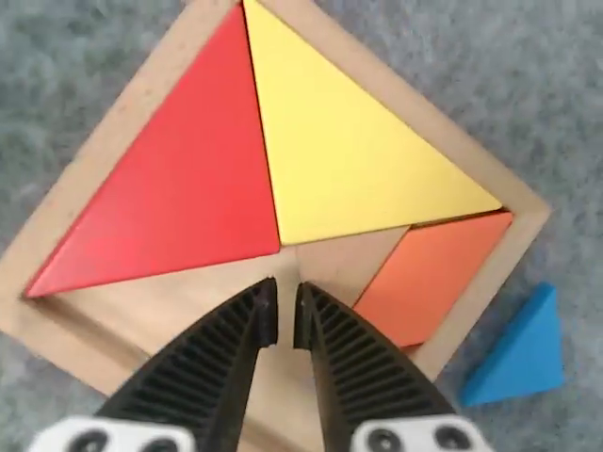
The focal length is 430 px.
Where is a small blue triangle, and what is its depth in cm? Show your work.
Location: (523, 353)
Endpoints: (498, 338), (560, 384)
Span in pixels = √((560 − 498)² + (384 − 338)²) = 77 px
True span ≈ 2.4 cm
Depth = focal length × true span / span in pixels = 430 × 2.4 / 77 = 13.4 cm
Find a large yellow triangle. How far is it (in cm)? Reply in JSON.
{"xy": [349, 160], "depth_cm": 12.2}
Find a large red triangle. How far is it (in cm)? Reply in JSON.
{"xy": [180, 180], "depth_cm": 11.7}
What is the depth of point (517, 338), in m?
0.138
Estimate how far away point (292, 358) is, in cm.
13.2
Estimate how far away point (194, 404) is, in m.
0.082
